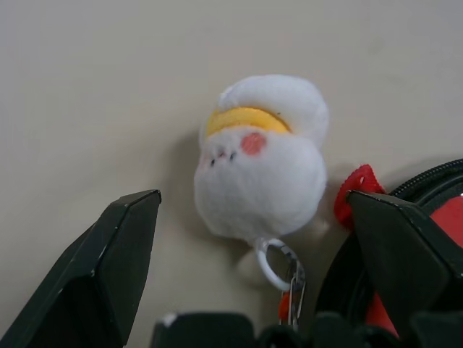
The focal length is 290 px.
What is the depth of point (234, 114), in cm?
10.7
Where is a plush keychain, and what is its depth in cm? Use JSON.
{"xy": [262, 165], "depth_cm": 9.5}
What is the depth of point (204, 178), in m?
0.103
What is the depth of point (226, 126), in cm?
10.7
